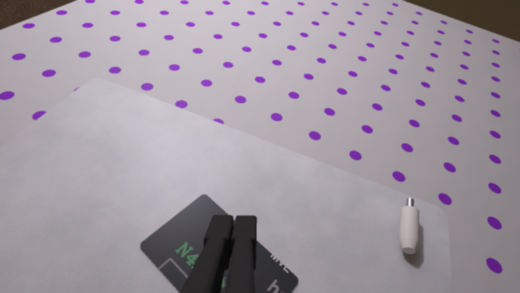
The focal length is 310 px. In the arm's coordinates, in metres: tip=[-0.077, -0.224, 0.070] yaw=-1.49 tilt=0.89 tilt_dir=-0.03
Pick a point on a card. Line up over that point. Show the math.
Card: pixel (188, 243)
Where the gripper would land if lowered vertically: (225, 280)
Error right in the image ≈ -0.025 m
Error up in the image ≈ 0.021 m
Image right, in the arm's axes = (cos(yaw), sin(yaw)) = (cos(-1.49), sin(-1.49)) = (0.081, -0.997)
Image up, in the arm's axes = (-sin(yaw), cos(yaw)) = (0.997, 0.081)
Move = error right × image right + error up × image up = -0.025 × (0.081, -0.997) + 0.021 × (0.997, 0.081) = (0.019, 0.027) m
New position = tip + move = (-0.077, -0.224) + (0.019, 0.027) = (-0.058, -0.197) m
Distance to move = √(0.019² + 0.027²) = 0.033 m
Lined up already (within 0.02 m)? 0.033 ≥ 0.02, so no
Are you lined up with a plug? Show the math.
Plug: pixel (409, 227)
Where the gripper would land if lowered vertically: (225, 280)
Error right in the image ≈ 0.121 m
Error up in the image ≈ 0.038 m
Image right, in the arm's axes = (cos(yaw), sin(yaw)) = (cos(-1.49), sin(-1.49)) = (0.081, -0.997)
Image up, in the arm's axes = (-sin(yaw), cos(yaw)) = (0.997, 0.081)
Move = error right × image right + error up × image up = 0.121 × (0.081, -0.997) + 0.038 × (0.997, 0.081) = (0.048, -0.118) m
New position = tip + move = (-0.077, -0.224) + (0.048, -0.118) = (-0.029, -0.342) m
Distance to move = √(0.048² + (-0.118)²) = 0.127 m
Lined up (within 0.02 m)? 0.127 ≥ 0.02, so no
